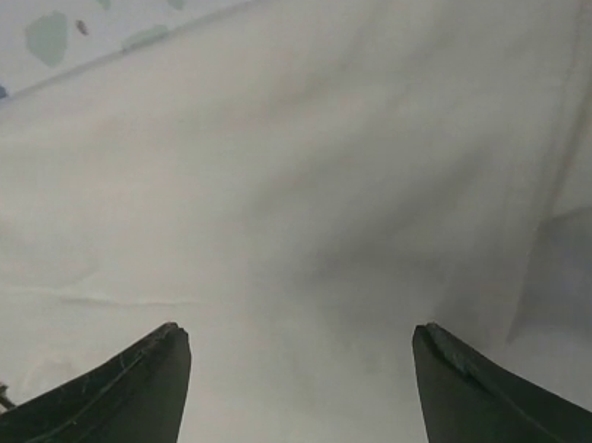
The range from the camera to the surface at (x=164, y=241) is 205 millimeters.
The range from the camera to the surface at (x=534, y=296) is 150 millimeters.
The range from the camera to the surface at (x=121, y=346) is 233 millimeters.
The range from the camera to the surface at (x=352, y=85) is 157 millimeters.
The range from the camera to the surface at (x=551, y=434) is 74 millimeters.
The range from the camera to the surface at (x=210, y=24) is 171 millimeters.
